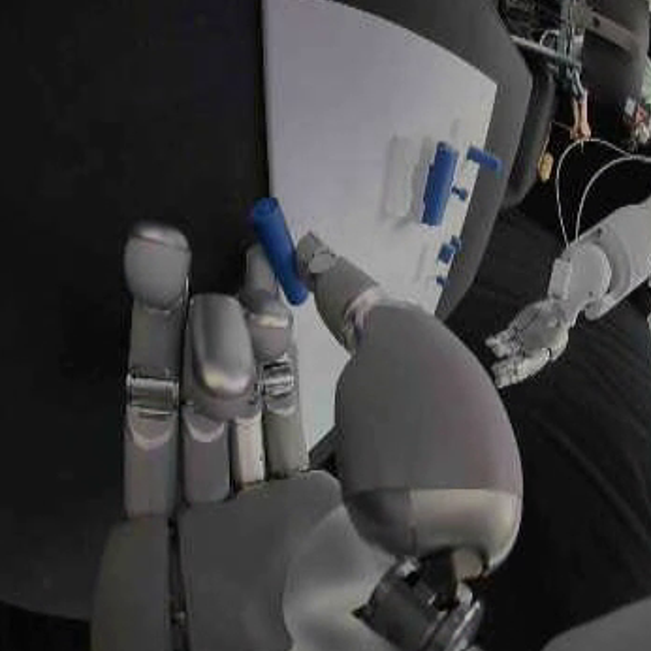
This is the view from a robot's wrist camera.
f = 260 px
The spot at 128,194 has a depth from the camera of 8 centimetres.
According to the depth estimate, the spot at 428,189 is 20 centimetres from the camera.
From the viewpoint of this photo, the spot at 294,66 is 10 centimetres away.
